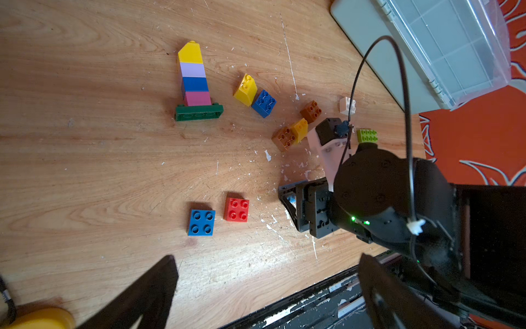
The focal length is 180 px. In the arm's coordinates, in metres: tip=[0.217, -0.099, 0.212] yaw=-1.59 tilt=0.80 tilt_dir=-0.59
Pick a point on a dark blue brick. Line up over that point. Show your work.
Dark blue brick: at (264, 102)
Spot straight below the gripper: (201, 222)
Error right in the image ≈ 0.095 m
Error up in the image ≈ 0.181 m
Image right, in the arm's axes = (cos(yaw), sin(yaw)) = (cos(-1.59), sin(-1.59)) = (-0.019, -1.000)
Image up, in the arm's axes = (-sin(yaw), cos(yaw)) = (1.000, -0.019)
Move = error right × image right + error up × image up = 0.095 × (-0.019, -1.000) + 0.181 × (1.000, -0.019) = (0.179, -0.098) m
New position = tip + move = (0.217, -0.099) + (0.179, -0.098) = (0.396, -0.197) m
Distance to move = √(0.179² + (-0.098)²) = 0.204 m
Lined up already (within 0.02 m)? 0.204 ≥ 0.02, so no
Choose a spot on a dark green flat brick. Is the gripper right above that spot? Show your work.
Dark green flat brick: at (199, 113)
Spot straight below the gripper: (201, 222)
Error right in the image ≈ -0.012 m
Error up in the image ≈ 0.143 m
Image right, in the arm's axes = (cos(yaw), sin(yaw)) = (cos(-1.59), sin(-1.59)) = (-0.019, -1.000)
Image up, in the arm's axes = (-sin(yaw), cos(yaw)) = (1.000, -0.019)
Move = error right × image right + error up × image up = -0.012 × (-0.019, -1.000) + 0.143 × (1.000, -0.019) = (0.143, 0.009) m
New position = tip + move = (0.217, -0.099) + (0.143, 0.009) = (0.360, -0.090) m
Distance to move = √(0.143² + 0.009²) = 0.143 m
Lined up (within 0.02 m)? 0.143 ≥ 0.02, so no
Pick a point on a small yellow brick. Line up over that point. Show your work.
Small yellow brick: at (300, 129)
Spot straight below the gripper: (201, 222)
Error right in the image ≈ 0.164 m
Error up in the image ≈ 0.143 m
Image right, in the arm's axes = (cos(yaw), sin(yaw)) = (cos(-1.59), sin(-1.59)) = (-0.019, -1.000)
Image up, in the arm's axes = (-sin(yaw), cos(yaw)) = (1.000, -0.019)
Move = error right × image right + error up × image up = 0.164 × (-0.019, -1.000) + 0.143 × (1.000, -0.019) = (0.140, -0.167) m
New position = tip + move = (0.217, -0.099) + (0.140, -0.167) = (0.357, -0.266) m
Distance to move = √(0.140² + (-0.167)²) = 0.218 m
Lined up already (within 0.02 m)? 0.218 ≥ 0.02, so no
